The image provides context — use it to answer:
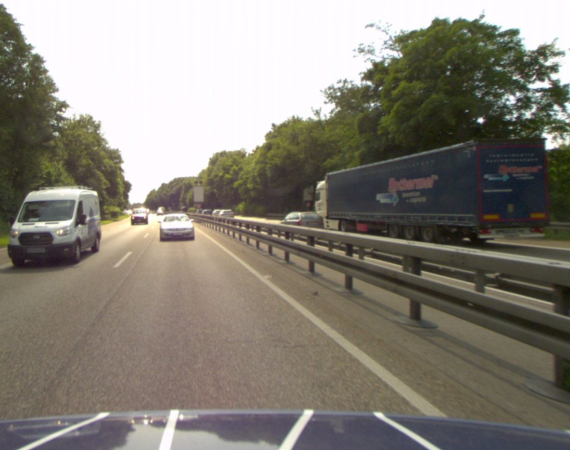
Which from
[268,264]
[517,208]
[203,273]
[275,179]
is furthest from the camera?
[275,179]

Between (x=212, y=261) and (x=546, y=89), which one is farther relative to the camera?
(x=546, y=89)

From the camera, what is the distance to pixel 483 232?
1703 cm

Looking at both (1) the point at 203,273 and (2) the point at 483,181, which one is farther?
(2) the point at 483,181

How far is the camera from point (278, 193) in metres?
69.3

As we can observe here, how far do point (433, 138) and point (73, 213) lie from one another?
26684 mm

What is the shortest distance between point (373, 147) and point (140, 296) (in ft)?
99.9

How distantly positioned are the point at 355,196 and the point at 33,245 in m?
19.2

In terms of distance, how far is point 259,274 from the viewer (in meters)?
10.00

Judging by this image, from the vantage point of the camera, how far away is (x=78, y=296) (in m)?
7.08

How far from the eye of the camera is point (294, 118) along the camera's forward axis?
215 feet

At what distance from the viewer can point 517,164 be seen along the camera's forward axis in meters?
15.1

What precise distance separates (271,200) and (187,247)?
59.3 m

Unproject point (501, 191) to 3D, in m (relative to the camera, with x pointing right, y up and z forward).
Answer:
(6.73, 1.16, 15.73)

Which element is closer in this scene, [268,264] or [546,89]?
[268,264]

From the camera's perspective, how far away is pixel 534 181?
49.8 ft

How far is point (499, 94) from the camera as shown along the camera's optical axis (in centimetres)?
3132

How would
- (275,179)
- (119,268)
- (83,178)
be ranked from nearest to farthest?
(119,268)
(83,178)
(275,179)

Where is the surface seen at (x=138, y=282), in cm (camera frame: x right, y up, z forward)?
(-341, -134, 867)

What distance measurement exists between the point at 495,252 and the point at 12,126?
30.1 meters

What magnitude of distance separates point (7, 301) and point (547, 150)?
16203 millimetres

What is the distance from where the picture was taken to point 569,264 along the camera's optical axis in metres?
14.3

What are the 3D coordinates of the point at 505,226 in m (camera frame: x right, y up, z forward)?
(6.82, -0.02, 15.72)
